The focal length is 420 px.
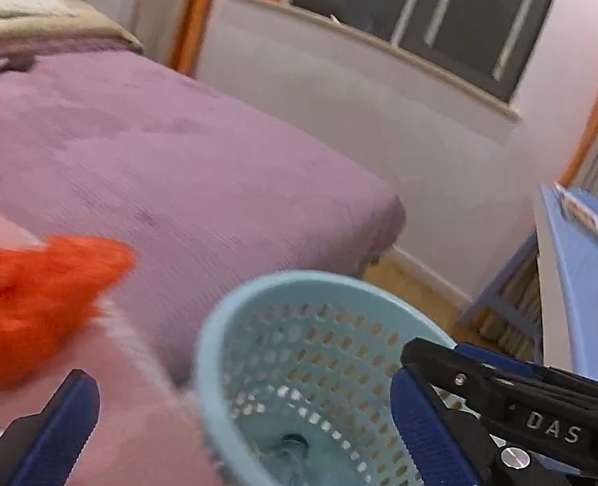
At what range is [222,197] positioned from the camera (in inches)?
32.28

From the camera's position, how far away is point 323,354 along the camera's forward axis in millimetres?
441

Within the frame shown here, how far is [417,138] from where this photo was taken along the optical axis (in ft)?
6.01

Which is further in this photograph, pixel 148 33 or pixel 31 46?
pixel 148 33

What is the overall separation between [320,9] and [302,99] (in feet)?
1.67

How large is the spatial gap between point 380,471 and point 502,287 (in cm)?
150.7

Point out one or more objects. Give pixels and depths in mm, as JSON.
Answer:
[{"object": "purple cover", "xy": [110, 139], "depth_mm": 861}, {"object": "blue desk", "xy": [581, 276], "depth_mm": 684}, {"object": "crumpled orange-red bag", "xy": [7, 310], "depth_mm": 162}]

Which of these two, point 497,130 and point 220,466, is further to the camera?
point 497,130

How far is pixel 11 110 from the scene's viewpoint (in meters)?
0.83

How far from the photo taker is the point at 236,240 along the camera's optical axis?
2.355 feet

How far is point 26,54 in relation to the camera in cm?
121.0

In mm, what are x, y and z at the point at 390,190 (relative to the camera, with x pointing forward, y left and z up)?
(1281, -285, 164)

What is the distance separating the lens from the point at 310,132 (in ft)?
6.79

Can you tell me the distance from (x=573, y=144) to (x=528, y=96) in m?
0.27

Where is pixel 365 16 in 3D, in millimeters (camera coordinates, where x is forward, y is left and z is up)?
(1851, -357, 1115)

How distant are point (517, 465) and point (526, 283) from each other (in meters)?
1.82

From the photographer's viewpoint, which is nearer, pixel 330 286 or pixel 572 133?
pixel 330 286

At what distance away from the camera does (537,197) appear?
1.33m
